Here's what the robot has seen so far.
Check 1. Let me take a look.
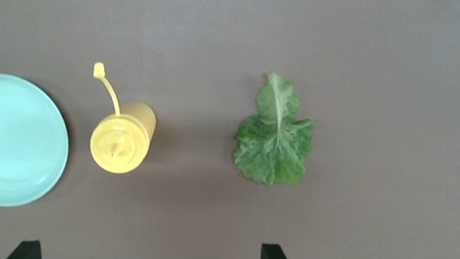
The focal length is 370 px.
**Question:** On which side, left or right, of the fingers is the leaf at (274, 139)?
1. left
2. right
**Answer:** 2

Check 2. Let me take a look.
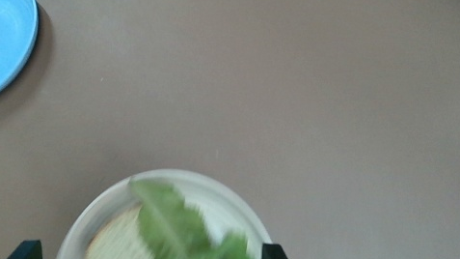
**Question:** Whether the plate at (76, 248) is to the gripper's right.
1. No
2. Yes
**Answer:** 1

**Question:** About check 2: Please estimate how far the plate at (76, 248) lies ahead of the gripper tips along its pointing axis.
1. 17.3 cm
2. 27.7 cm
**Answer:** 1

